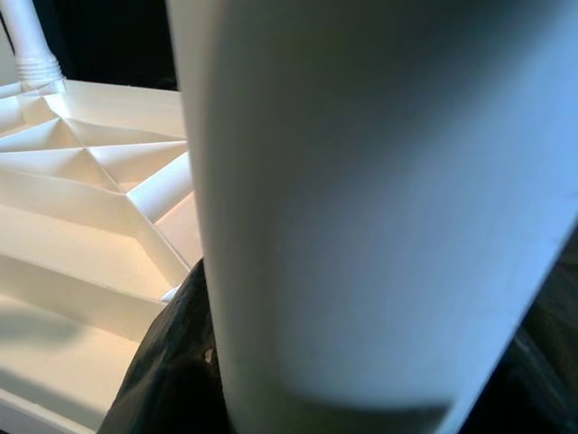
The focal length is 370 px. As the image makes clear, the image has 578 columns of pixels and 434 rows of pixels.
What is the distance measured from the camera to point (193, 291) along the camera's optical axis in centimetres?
6.7

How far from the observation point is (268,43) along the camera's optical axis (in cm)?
4.4

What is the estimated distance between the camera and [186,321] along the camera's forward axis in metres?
0.063

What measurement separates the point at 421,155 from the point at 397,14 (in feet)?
0.054

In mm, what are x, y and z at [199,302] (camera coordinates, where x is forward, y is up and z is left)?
(66, -16, 16)

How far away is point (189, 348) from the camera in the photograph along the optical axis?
0.198ft

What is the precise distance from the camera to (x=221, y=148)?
5.0cm

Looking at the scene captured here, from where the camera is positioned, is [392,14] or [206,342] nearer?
[392,14]

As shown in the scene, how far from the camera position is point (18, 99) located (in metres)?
0.430

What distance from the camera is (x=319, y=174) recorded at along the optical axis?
0.157 ft

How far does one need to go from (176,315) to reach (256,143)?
34mm

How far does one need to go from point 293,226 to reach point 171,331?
2.9 cm

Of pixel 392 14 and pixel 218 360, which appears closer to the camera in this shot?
pixel 392 14

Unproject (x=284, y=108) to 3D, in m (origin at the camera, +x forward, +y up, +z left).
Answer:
(0.046, 0.013, 0.001)

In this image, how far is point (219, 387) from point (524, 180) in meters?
0.056

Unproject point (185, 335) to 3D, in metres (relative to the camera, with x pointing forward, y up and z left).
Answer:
(0.061, -0.021, 0.018)

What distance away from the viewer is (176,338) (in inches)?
2.40

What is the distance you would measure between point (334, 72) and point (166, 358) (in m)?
0.050

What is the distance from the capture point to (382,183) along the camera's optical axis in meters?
0.047

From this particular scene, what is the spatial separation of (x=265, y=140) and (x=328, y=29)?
0.015 metres
